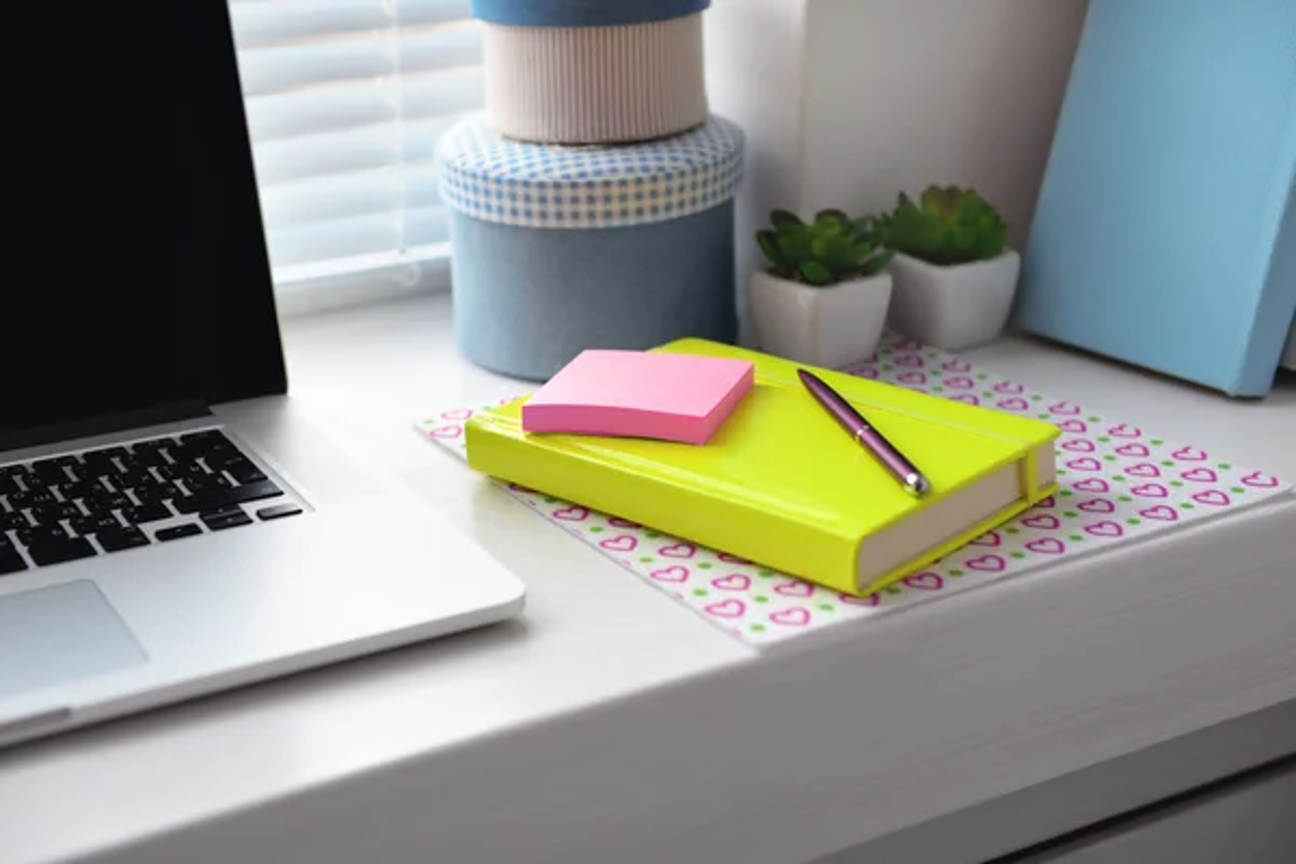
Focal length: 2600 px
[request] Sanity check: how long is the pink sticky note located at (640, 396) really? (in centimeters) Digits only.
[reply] 8.9
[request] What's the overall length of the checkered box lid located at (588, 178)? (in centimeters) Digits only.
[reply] 13.0
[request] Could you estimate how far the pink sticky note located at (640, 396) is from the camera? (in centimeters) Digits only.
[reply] 101.2
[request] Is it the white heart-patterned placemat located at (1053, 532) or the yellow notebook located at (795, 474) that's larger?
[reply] white heart-patterned placemat
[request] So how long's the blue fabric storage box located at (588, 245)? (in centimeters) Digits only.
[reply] 12.4
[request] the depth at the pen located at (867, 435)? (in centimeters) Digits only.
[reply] 99.0
